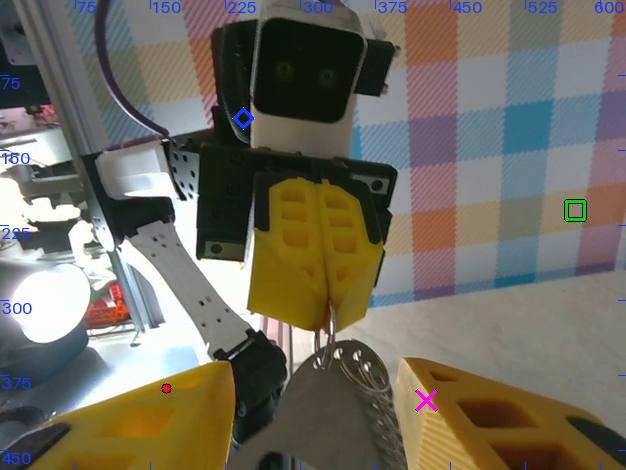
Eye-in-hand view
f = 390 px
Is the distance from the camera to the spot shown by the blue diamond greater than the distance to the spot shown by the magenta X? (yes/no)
Yes.

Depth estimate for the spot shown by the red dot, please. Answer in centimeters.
Around 7.6 centimeters.

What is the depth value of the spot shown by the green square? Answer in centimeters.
Around 76.2 centimeters.

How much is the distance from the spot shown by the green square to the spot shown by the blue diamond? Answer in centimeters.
Around 77.7 centimeters.

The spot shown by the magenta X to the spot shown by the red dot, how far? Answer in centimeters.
Around 5.0 centimeters.

